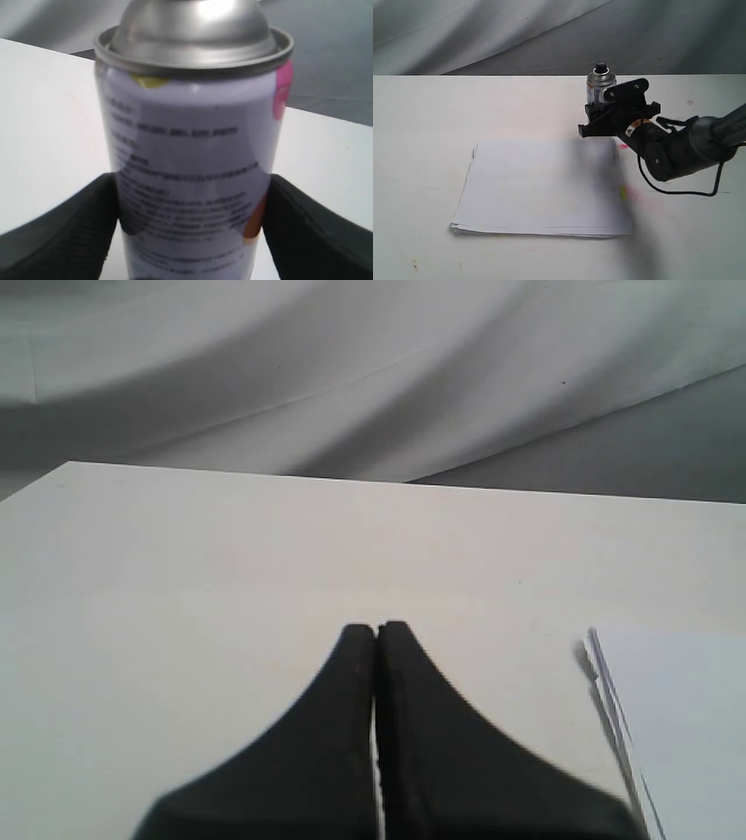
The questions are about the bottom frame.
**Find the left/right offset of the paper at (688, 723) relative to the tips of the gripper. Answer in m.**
0.184 meters to the right.

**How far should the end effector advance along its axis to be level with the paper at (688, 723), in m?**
0.178 meters.

